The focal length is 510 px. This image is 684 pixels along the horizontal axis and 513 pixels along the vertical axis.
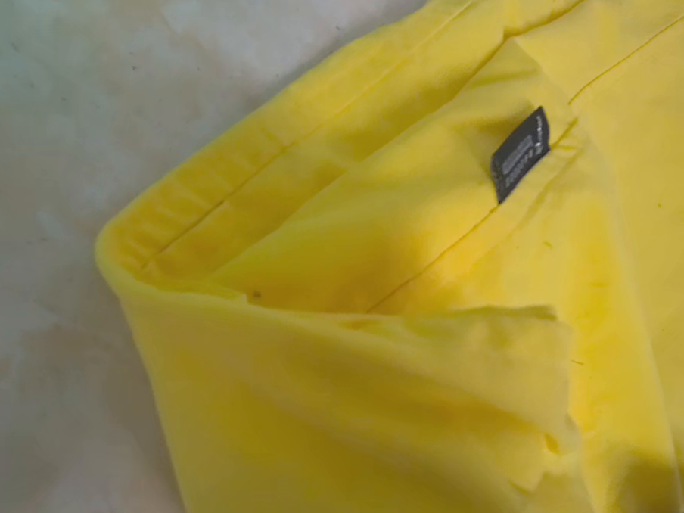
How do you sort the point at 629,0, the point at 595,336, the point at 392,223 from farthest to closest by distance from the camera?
the point at 629,0 > the point at 595,336 > the point at 392,223

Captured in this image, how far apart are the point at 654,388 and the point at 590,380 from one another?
40 mm

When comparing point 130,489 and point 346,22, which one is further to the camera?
point 346,22

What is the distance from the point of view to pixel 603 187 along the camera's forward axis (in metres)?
0.232

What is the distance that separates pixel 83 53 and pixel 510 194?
14.6cm

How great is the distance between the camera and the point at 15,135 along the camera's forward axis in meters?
0.111

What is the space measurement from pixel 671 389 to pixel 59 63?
0.314m

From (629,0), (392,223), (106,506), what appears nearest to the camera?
(106,506)

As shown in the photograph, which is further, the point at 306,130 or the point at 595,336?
the point at 595,336

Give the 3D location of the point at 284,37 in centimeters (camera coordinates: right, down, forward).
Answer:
(-1.9, -6.5, 16.4)

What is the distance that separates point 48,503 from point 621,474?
0.224 metres

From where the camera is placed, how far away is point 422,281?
0.526ft

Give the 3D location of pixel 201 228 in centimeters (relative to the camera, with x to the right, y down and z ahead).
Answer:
(-3.8, -0.7, 13.3)

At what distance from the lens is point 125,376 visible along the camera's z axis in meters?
0.120

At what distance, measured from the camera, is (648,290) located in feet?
0.959

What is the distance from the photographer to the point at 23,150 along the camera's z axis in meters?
0.112

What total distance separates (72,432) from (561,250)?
0.608ft

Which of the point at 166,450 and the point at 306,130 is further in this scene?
the point at 306,130

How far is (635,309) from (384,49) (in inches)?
6.10

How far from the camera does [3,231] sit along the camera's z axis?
0.352 feet

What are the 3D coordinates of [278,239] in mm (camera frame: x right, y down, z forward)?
(-18, -4, 141)

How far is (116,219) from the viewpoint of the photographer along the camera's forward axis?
12.1 centimetres

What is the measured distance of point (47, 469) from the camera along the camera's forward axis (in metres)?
0.107
